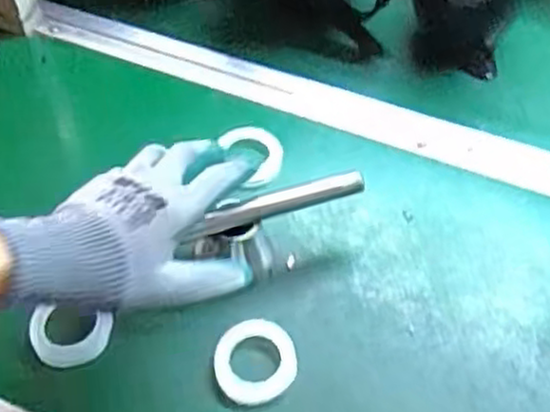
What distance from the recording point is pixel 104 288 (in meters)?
0.44

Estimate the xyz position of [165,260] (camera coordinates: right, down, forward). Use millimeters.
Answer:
(-66, 33, 463)

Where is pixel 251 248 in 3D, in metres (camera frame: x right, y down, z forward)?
(-0.019, 0.033, 0.602)

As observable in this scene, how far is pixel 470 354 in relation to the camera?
21.95 inches

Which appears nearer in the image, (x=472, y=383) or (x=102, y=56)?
(x=472, y=383)

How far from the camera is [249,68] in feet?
2.35

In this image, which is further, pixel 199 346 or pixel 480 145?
pixel 480 145

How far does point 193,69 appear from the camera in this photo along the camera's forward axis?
2.361 feet

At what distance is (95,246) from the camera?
0.44m

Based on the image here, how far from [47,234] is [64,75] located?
0.34 metres

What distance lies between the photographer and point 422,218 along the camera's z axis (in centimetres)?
62.9

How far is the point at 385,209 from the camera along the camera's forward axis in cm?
63.0

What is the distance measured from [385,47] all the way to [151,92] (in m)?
0.24

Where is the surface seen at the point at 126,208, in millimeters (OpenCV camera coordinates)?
(-90, 1, 461)

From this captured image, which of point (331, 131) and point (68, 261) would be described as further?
point (331, 131)

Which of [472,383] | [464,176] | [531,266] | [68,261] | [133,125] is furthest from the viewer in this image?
[133,125]

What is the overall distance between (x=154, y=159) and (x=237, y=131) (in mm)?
163

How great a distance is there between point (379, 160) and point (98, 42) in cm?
30.2

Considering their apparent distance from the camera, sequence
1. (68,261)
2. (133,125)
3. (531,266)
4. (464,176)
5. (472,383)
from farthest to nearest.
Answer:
(133,125) → (464,176) → (531,266) → (472,383) → (68,261)

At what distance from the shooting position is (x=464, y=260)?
601 mm

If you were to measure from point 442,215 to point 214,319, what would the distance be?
0.695 ft

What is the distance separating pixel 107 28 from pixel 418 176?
0.34m

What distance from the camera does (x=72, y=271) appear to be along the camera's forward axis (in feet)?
1.42
